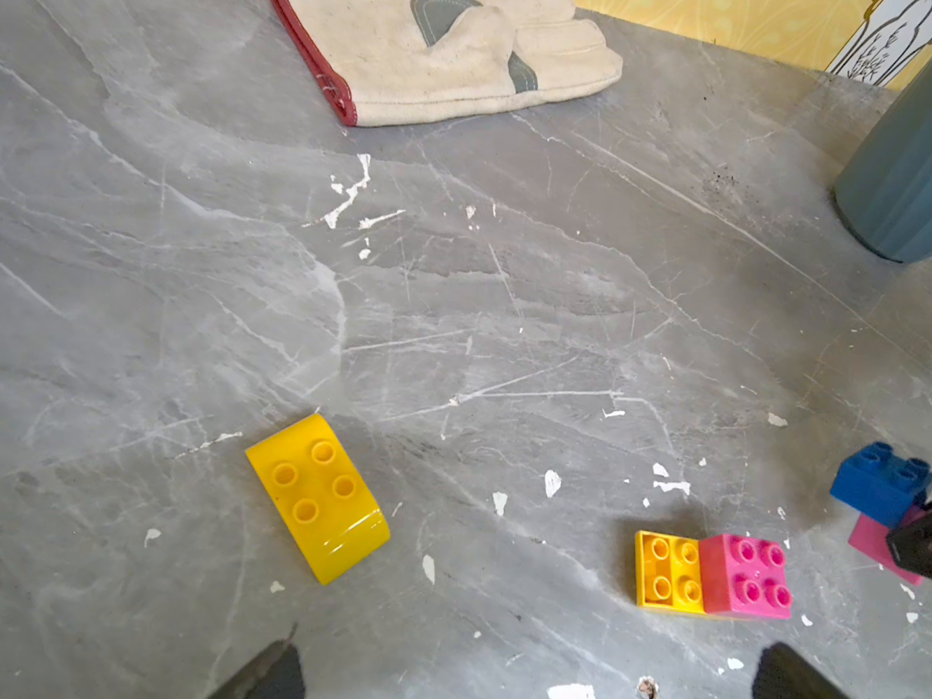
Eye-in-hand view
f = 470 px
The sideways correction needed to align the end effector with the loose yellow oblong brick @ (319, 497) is 8.0 cm to the left.
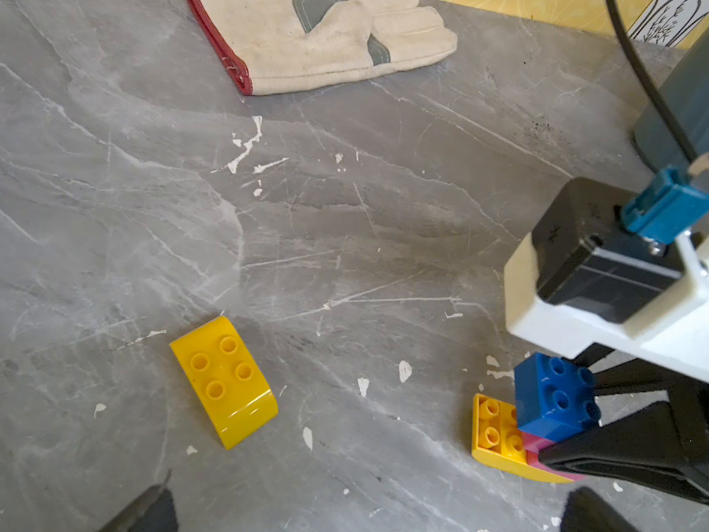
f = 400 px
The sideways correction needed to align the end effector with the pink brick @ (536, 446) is 9.1 cm to the right.
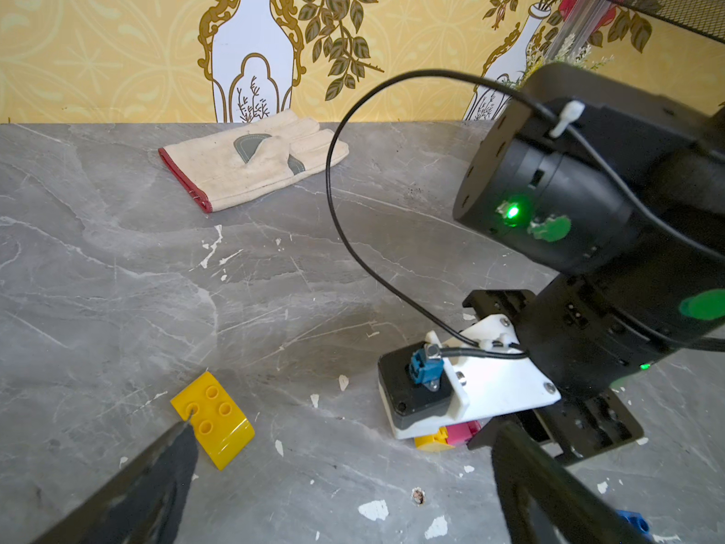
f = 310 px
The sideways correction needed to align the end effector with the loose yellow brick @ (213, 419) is 9.2 cm to the left.
